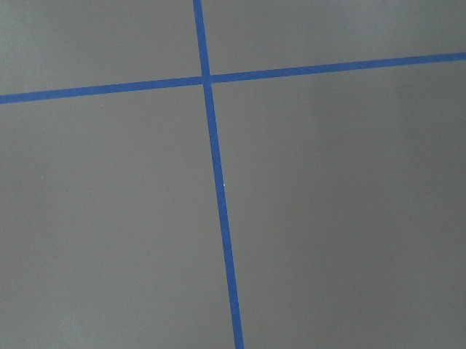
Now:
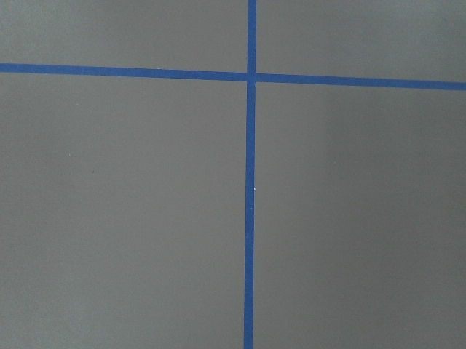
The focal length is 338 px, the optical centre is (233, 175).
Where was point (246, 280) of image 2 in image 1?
[228, 273]
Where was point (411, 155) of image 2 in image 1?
[368, 133]
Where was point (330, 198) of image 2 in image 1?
[297, 184]
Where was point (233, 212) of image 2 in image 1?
[206, 210]
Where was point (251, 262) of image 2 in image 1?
[230, 255]
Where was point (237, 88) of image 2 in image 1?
[194, 92]
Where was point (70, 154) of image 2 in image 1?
[43, 176]
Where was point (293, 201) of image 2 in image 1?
[262, 191]
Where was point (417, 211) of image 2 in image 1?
[382, 185]
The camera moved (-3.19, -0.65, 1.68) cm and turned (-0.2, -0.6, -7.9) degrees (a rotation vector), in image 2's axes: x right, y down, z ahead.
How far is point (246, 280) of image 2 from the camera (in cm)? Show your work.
Match in image 1: (228, 273)
Lens distortion: small
With the camera's turn undone = (228, 273) rotated by (0.2, 0.6, 7.9) degrees = (218, 270)
Disparity in x = 218 - 246 = -28 px
Pixels from centre = 218 - 233 = -15 px
Depth = (focal length × move right - pixels from centre × move ahead) / disparity = (338 × (-3.19) - (-15) × 1.68) / (-28) = (-1078.22 - (-25.2)) / (-28) = -1053.02 / (-28) = 37.6 cm
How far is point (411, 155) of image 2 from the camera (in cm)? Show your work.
Match in image 1: (368, 133)
Lens distortion: small
With the camera's turn undone = (368, 133) rotated by (0.2, 0.6, 7.9) degrees = (377, 151)
Disparity in x = 377 - 411 = -34 px
Pixels from centre = 377 - 233 = 144 px
Depth = (focal length × move right - pixels from centre × move ahead) / disparity = (338 × (-3.19) - 144 × 1.68) / (-34) = (-1078.22 - 241.92) / (-34) = -1320.14 / (-34) = 38.8 cm
